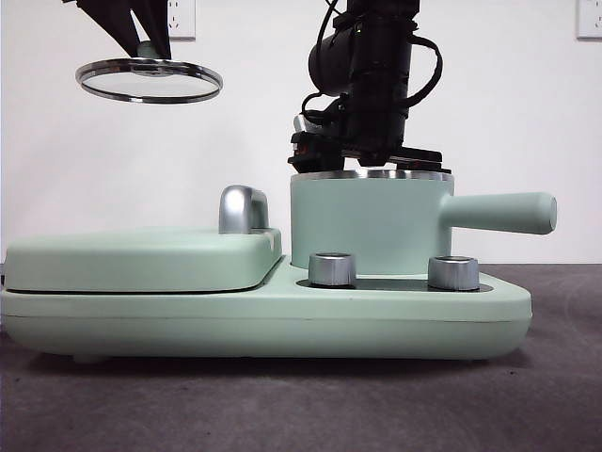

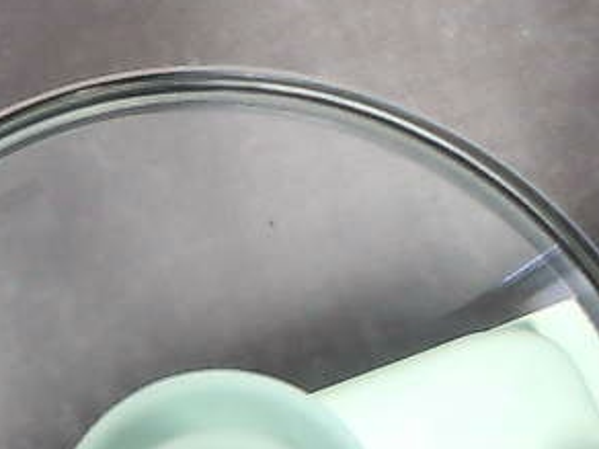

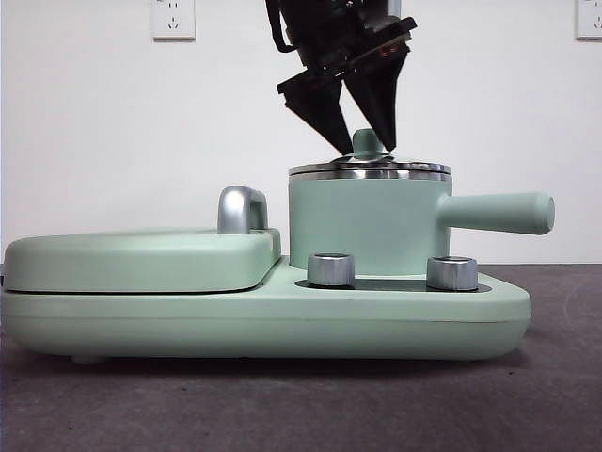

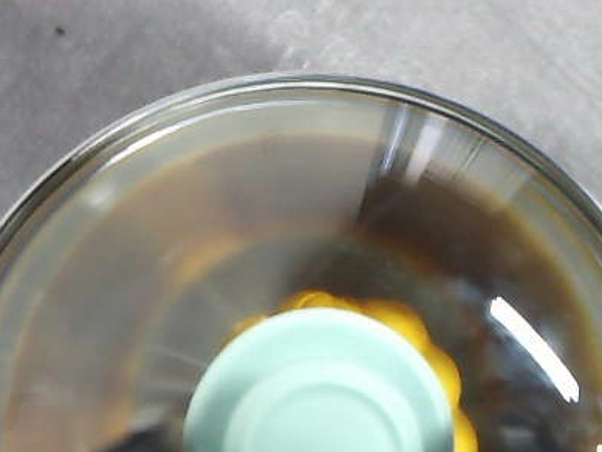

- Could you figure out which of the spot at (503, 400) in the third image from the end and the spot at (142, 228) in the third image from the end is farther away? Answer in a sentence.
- My answer is the spot at (142, 228) in the third image from the end.
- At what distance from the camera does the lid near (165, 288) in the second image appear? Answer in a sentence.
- That's 41.3 centimeters.
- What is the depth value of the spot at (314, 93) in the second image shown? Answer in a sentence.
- It's 16.3 centimeters away.
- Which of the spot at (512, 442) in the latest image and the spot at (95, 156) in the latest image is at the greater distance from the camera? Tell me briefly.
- Farther: the spot at (95, 156) in the latest image
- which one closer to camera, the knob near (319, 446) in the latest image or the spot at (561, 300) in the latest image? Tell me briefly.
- The knob near (319, 446) in the latest image.
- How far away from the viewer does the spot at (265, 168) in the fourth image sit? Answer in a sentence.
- The camera is 15.6 centimeters from the spot at (265, 168) in the fourth image.
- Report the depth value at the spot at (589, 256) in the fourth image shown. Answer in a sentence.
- That's 15.2 centimeters.
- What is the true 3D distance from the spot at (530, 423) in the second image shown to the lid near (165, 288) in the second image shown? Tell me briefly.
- About 17.0 centimeters.
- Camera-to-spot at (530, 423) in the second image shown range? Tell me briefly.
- Roughly 32.4 centimeters from the viewpoint.
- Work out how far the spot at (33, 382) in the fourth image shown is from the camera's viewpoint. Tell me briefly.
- Close to 15.2 centimeters.
